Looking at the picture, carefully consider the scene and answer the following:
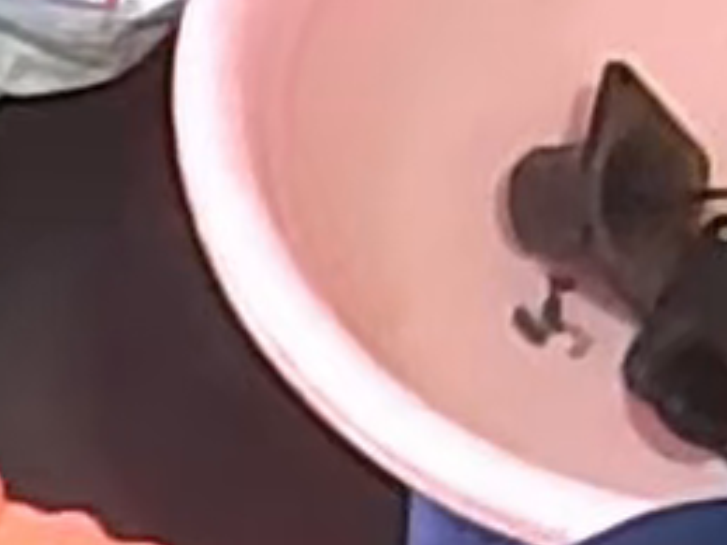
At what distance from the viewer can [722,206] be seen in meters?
0.83

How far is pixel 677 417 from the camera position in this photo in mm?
798

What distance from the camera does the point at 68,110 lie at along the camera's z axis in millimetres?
1496

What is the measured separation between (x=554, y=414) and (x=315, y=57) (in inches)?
6.45

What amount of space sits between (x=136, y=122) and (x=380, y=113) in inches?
25.58

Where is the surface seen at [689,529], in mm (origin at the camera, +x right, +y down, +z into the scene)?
(81, 64, 551)

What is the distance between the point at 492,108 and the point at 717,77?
103 millimetres

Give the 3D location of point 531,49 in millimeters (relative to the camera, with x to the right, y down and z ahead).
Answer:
(67, -89, 890)

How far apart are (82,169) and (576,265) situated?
27.48 inches

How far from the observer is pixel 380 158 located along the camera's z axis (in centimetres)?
85.5

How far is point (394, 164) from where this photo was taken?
85.5 centimetres

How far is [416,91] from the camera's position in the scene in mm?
865

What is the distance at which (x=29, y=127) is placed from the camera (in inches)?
59.23

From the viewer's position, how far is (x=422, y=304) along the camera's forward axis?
2.773ft

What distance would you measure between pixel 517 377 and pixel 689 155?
0.361ft

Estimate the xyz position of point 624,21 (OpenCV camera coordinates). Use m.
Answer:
(0.106, -0.103, 0.905)

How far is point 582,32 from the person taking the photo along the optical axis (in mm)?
898

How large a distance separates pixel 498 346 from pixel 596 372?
0.04m
